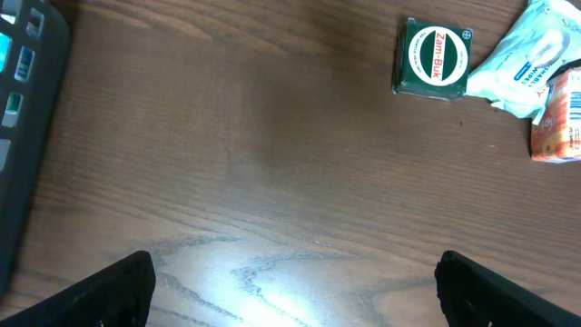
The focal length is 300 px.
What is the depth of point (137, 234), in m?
0.274
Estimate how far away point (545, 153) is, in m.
0.267
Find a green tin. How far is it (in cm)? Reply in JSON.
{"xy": [432, 58], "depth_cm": 26.5}
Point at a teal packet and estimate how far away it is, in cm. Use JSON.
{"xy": [539, 44], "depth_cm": 26.3}
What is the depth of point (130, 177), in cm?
27.8
